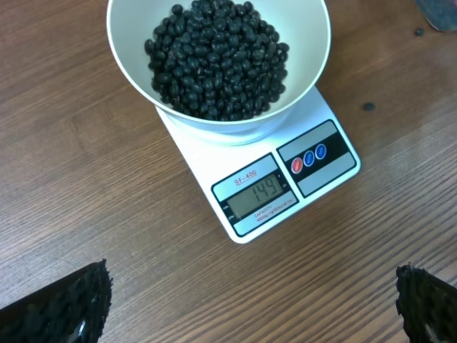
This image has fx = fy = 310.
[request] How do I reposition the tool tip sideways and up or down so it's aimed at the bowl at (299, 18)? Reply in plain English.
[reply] You point straight at the bowl at (299, 18) after moving 3.5 centimetres to the right and 7.4 centimetres up.
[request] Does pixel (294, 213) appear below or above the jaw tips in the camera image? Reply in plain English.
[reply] In the camera image, pixel (294, 213) is above the jaw tips.
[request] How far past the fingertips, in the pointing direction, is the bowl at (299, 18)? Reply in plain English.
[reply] For the fingertips to be even with the bowl at (299, 18), the arm must advance 23.6 centimetres.
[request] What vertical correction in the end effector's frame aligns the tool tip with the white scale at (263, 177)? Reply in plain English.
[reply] The TCP, moving up or down in the gripper frame to center on the white scale at (263, 177), needs to go 6.3 centimetres down.
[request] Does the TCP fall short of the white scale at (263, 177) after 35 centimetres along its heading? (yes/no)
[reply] No.
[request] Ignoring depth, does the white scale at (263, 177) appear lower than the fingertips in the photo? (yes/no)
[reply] No.
